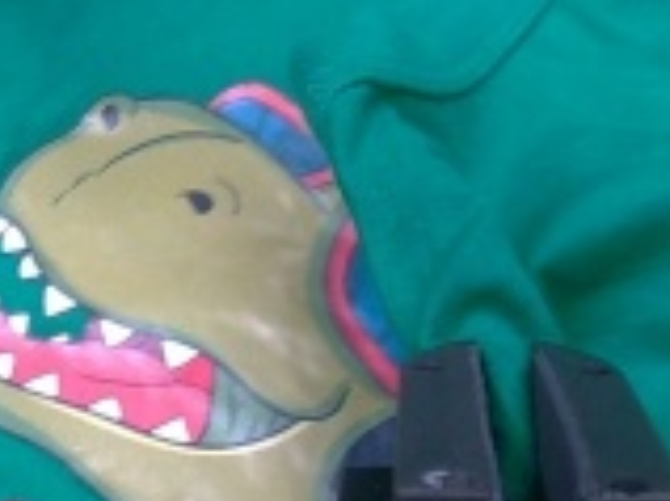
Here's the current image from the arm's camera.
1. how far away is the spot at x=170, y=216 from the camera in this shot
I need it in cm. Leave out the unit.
16.9
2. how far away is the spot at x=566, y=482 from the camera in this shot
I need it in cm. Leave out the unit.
7.9
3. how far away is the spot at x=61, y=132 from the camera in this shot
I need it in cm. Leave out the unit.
18.0
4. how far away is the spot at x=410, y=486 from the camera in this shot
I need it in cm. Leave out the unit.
7.5
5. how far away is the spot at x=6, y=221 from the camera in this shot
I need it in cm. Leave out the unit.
17.2
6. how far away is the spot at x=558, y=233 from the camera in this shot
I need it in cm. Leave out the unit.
15.8
